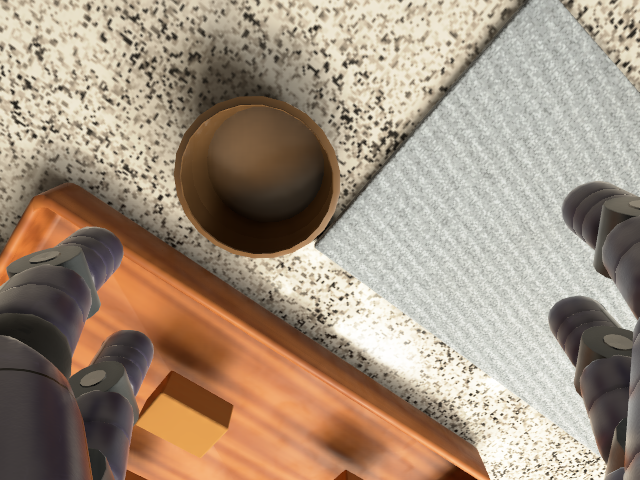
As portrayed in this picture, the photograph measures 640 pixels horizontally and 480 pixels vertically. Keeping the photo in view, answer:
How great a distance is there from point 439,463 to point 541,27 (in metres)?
0.393

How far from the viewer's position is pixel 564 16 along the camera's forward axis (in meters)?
0.259

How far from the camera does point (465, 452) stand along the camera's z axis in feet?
1.261

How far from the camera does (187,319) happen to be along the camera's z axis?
34.1 centimetres

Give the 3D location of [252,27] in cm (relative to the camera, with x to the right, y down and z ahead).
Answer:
(-4.4, -13.9, 26.6)

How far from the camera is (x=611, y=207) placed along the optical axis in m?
0.111

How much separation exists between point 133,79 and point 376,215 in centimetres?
19.5

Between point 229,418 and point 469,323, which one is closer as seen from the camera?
point 229,418

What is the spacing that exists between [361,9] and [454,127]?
10.0 centimetres

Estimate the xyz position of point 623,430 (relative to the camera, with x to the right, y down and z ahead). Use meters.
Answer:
(0.072, 0.045, 0.096)

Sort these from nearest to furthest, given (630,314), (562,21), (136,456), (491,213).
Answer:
(562,21) → (491,213) → (630,314) → (136,456)

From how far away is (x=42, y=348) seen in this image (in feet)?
0.269

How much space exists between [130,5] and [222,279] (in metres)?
0.202

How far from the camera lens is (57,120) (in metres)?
0.286

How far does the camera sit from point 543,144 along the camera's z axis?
290mm

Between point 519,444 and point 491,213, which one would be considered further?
point 519,444

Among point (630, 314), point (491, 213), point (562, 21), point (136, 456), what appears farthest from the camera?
point (136, 456)

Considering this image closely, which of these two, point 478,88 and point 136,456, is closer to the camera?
point 478,88

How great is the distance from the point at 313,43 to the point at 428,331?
250 mm

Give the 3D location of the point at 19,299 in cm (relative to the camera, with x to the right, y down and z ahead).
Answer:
(-6.8, 1.4, 9.2)

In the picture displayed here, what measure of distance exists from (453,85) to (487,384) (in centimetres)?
27.2

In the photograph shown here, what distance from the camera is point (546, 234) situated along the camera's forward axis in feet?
1.038

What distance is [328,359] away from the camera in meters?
0.347
